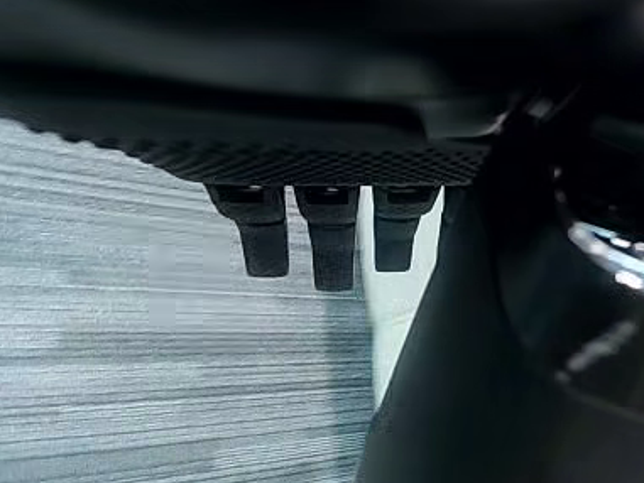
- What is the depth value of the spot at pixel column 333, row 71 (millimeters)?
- 61 millimeters
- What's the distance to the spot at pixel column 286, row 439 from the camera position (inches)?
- 25.4 inches
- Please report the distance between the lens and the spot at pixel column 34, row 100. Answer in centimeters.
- 6.6 centimeters
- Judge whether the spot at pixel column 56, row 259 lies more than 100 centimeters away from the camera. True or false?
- false
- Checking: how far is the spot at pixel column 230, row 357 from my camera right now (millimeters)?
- 635 millimeters
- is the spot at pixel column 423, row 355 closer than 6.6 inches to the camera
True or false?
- true
